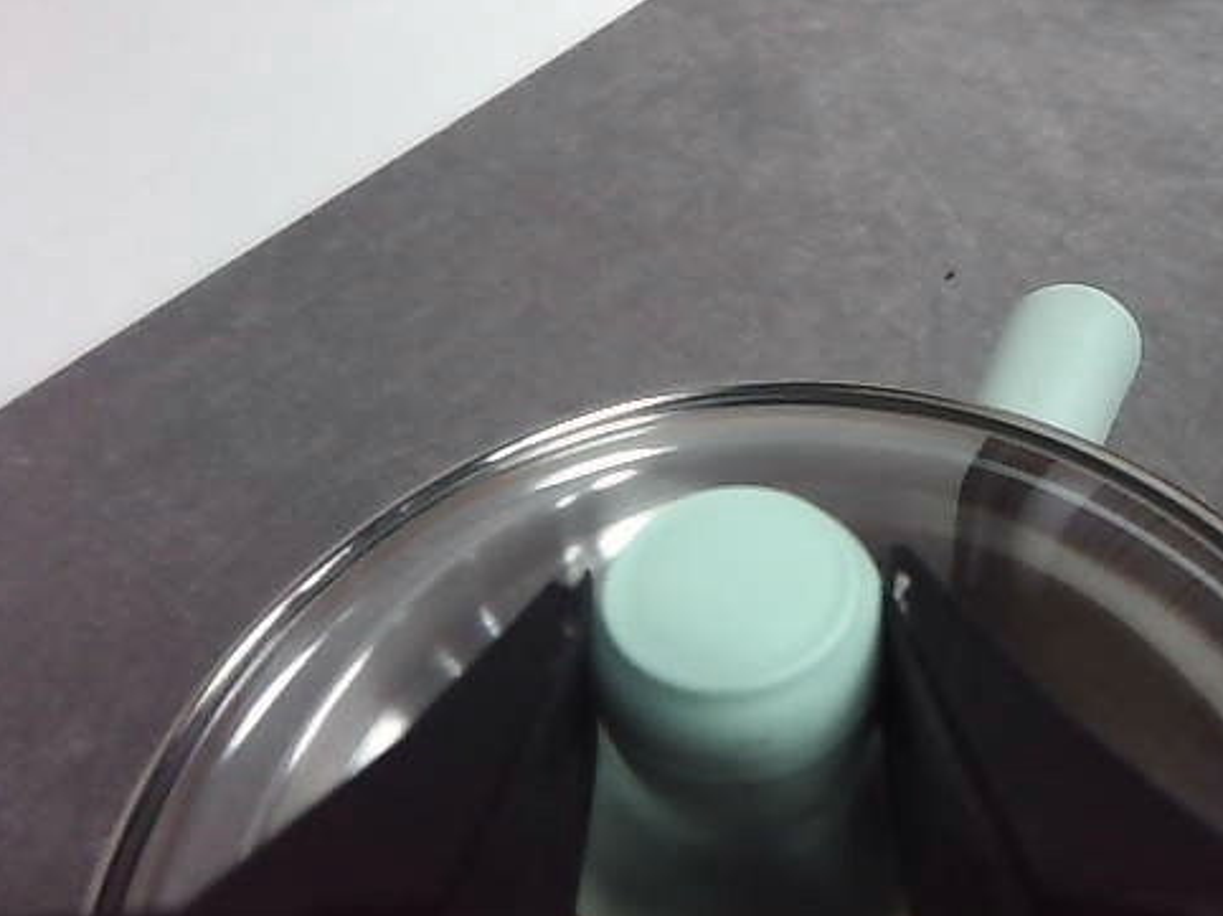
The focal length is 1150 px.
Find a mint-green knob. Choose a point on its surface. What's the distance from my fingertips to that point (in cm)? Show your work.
Where the fingertips would meet: at (746, 595), depth: about 12.3 cm
Mint-green knob: at (737, 620), depth: about 11.4 cm
Forward = object depth - fingertip depth = 11.4 - 12.3 = -0.9 cm
Right of the fingertips: about -0.1 cm
Down from the fingertips: about 0.0 cm
Total distance = sqrt(forward^2 + right^2 + down^2) = sqrt((-0.9)^2 + (-0.1)^2 + 0.0^2) = 0.9 cm
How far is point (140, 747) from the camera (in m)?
0.340
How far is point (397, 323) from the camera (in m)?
0.485
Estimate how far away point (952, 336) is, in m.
0.449
